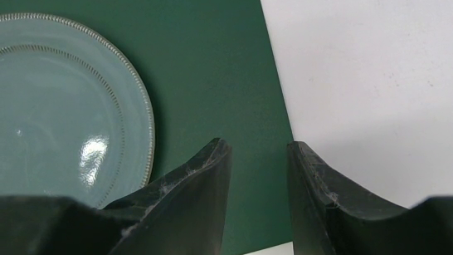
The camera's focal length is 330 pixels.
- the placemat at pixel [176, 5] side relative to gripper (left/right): left
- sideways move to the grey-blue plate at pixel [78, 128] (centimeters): left by 15.7
